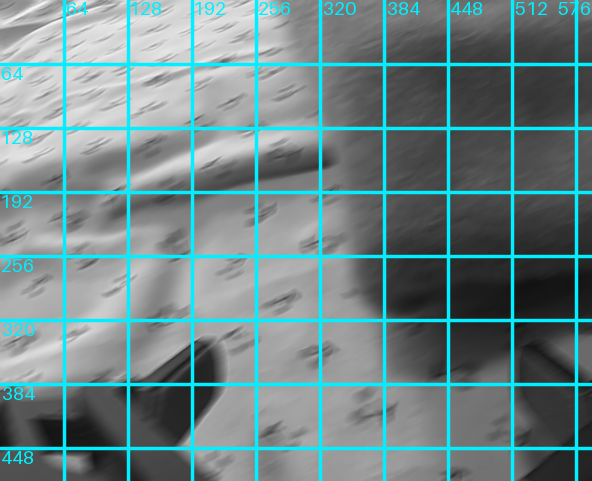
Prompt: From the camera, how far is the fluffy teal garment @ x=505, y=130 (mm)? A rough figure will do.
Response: 188 millimeters

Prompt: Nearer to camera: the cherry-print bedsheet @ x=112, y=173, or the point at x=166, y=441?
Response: The point at x=166, y=441

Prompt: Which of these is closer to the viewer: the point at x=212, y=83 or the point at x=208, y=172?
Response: The point at x=208, y=172

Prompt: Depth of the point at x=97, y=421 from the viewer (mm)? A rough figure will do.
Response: 85 millimeters

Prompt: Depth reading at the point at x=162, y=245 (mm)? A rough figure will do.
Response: 258 millimeters

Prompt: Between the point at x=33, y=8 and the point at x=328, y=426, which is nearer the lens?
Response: The point at x=328, y=426

